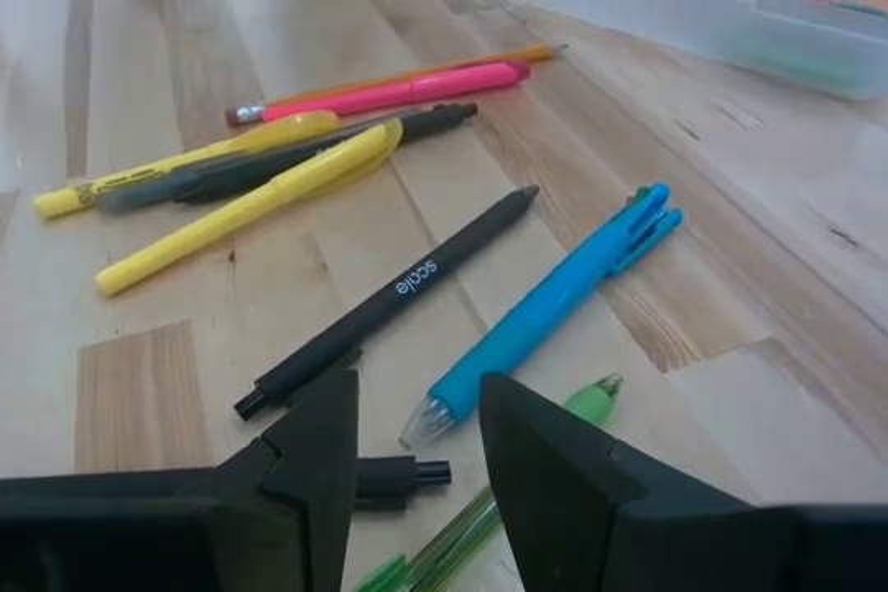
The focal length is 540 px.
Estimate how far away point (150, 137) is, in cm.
26.0
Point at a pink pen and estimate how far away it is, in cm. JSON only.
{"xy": [402, 91], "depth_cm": 26.6}
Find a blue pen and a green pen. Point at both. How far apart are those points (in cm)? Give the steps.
Blue pen: pixel (550, 313), depth: about 17.3 cm
Green pen: pixel (591, 397), depth: about 15.4 cm
Offset across the image: about 2.4 cm
Depth offset = 17.3 - 15.4 = 1.9 cm
Straight-line distance = sqrt(offset across the image^2 + depth offset^2) = sqrt(2.4^2 + 1.9^2) = 3.1 cm
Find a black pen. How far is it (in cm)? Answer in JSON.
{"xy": [393, 298], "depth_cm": 18.1}
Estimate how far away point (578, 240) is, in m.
0.20
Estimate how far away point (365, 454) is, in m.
0.15
